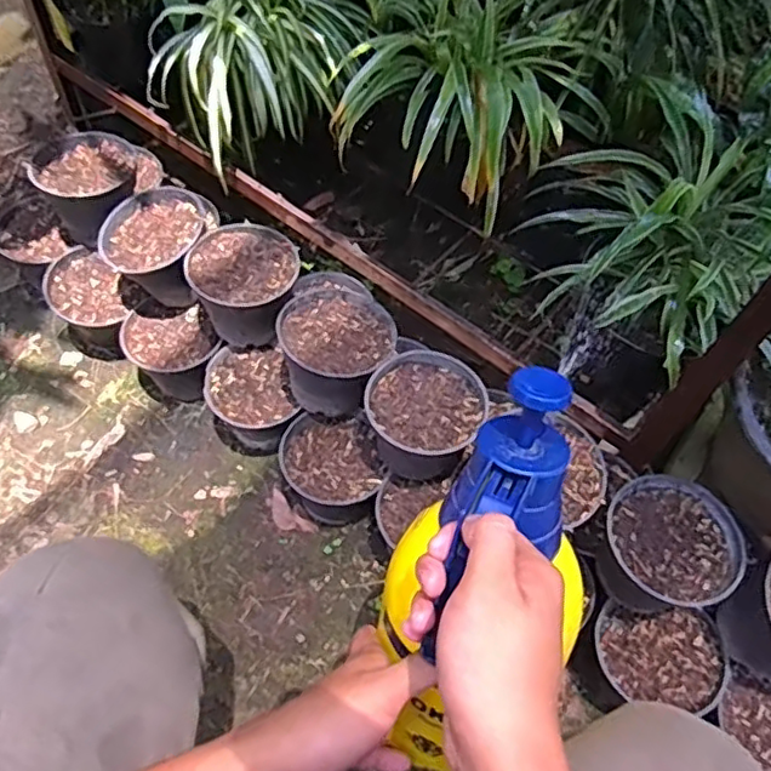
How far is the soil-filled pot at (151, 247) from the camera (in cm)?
85.6
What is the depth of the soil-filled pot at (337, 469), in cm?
82.3
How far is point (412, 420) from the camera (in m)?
0.717
